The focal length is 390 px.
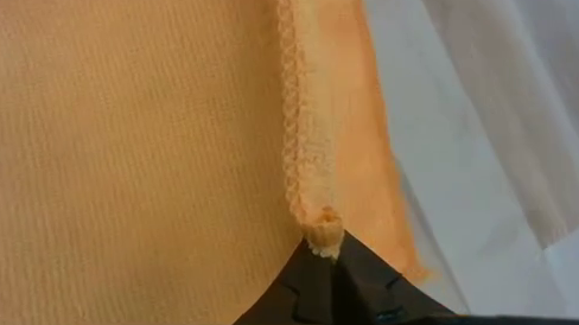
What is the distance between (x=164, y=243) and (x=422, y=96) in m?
0.112

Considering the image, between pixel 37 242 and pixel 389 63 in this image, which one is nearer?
pixel 37 242

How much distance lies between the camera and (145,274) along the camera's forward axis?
117mm

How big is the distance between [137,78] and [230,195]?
49 mm

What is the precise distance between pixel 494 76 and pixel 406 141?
0.170 feet

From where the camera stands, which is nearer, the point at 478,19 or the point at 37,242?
the point at 37,242

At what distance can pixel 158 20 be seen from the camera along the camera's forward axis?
130 mm

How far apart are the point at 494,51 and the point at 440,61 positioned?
27 mm

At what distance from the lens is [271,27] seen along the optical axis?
137mm

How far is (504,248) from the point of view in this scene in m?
0.156

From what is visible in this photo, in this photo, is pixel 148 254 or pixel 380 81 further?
pixel 380 81

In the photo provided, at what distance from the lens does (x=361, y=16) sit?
0.496ft

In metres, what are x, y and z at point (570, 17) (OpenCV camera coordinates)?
(0.128, -0.066, 0.180)

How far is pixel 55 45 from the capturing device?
0.121 metres

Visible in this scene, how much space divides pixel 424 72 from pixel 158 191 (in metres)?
0.111

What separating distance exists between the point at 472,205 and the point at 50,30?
0.164 m

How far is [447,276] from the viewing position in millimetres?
148

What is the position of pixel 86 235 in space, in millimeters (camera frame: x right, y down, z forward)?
(-62, 22, 114)

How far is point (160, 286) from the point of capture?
0.117 metres

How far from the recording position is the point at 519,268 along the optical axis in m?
0.156

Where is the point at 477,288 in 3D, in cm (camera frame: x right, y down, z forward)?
(7.4, 5.0, 15.0)
